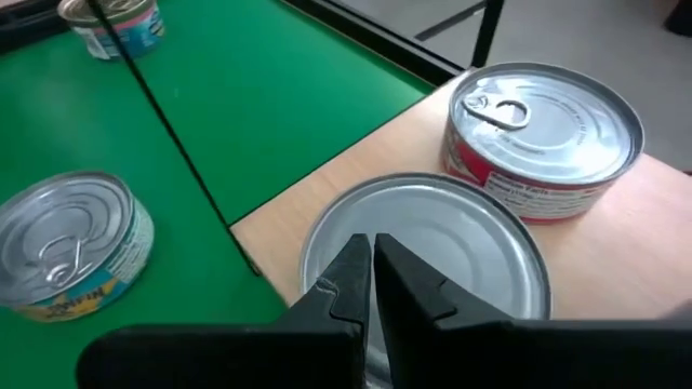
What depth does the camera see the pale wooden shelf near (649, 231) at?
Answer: 0.161 meters
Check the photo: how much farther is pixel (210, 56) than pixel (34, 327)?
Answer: 0.159 meters
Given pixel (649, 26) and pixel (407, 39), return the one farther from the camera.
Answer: pixel (649, 26)
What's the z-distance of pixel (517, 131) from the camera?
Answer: 0.163 meters
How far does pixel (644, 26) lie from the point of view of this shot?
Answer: 1.810 meters
